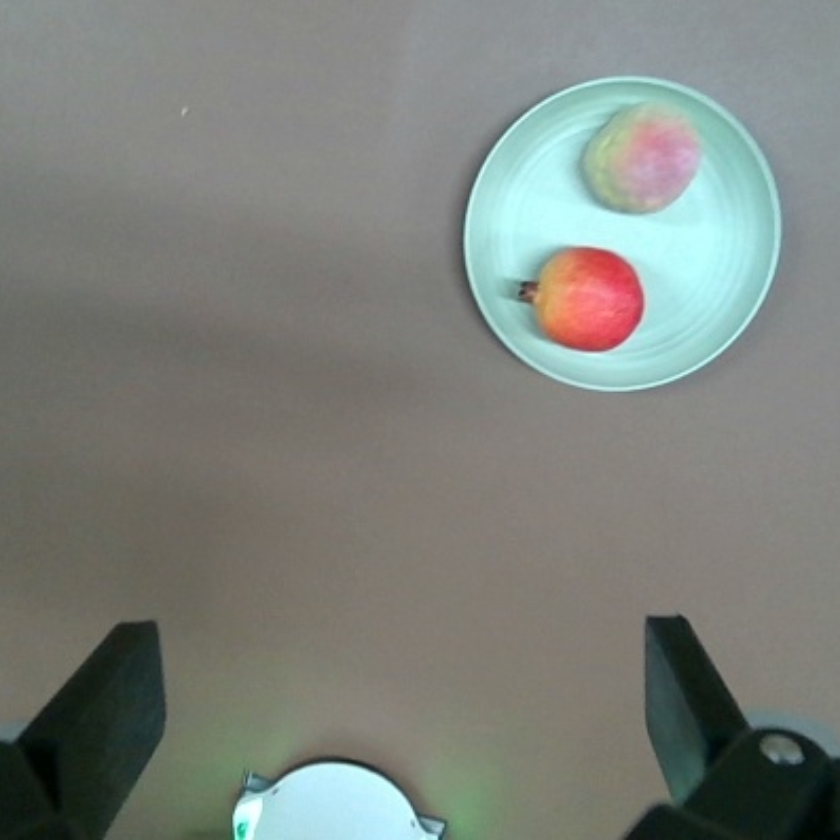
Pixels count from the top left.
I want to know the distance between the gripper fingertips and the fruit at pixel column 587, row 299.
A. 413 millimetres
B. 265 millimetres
A
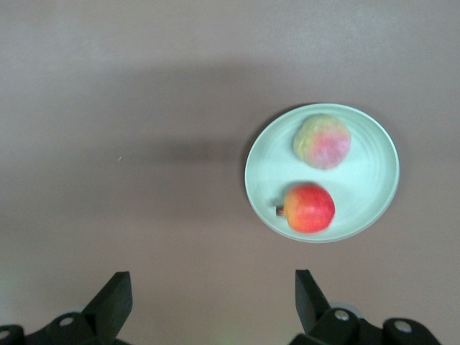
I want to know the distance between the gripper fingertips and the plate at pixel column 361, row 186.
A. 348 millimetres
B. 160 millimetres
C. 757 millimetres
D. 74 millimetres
A
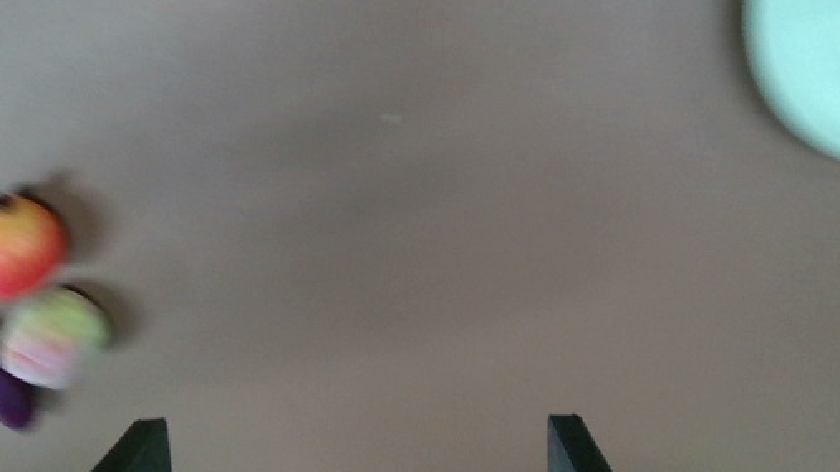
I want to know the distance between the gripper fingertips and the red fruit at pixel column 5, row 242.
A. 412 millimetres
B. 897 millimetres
A
